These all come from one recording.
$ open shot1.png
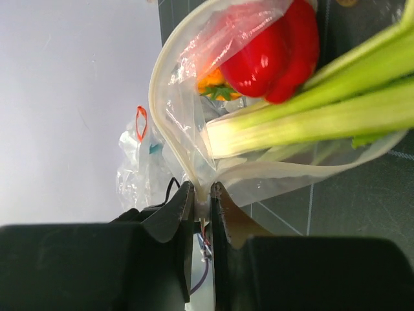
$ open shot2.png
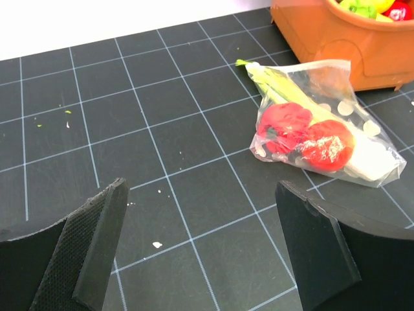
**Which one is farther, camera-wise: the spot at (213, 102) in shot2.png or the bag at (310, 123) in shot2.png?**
the spot at (213, 102) in shot2.png

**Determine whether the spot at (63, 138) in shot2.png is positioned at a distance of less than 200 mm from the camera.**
no

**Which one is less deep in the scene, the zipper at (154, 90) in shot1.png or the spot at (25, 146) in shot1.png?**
the zipper at (154, 90) in shot1.png

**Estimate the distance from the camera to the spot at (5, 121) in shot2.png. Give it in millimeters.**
approximately 452 mm

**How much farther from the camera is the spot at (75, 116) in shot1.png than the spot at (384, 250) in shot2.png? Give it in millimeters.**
608 mm

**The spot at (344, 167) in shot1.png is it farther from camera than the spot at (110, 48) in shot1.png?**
no

